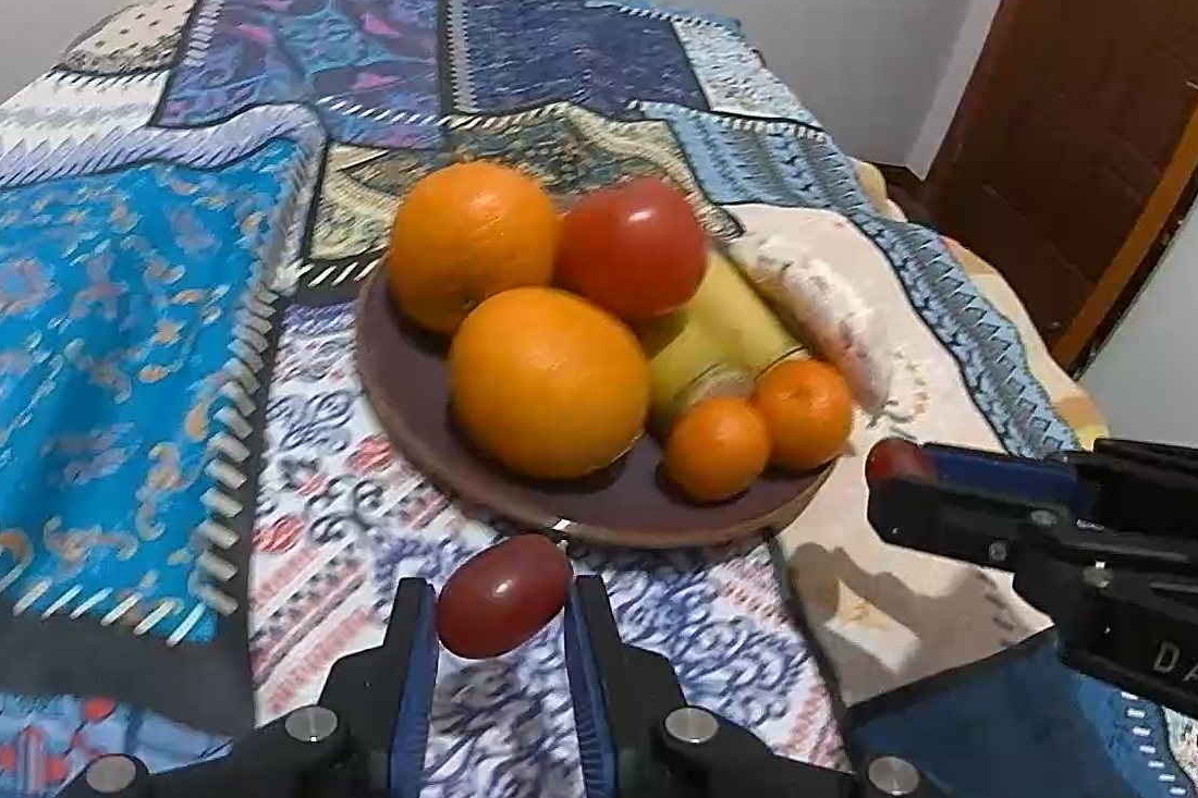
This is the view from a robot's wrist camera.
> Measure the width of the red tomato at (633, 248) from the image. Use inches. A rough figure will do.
~2 in.
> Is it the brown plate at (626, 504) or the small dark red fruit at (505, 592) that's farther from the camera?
The brown plate.
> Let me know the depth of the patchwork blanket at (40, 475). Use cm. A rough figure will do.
~17 cm.
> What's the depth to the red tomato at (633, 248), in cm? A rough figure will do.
~20 cm.
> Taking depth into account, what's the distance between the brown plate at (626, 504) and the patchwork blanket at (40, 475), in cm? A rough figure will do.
~19 cm.
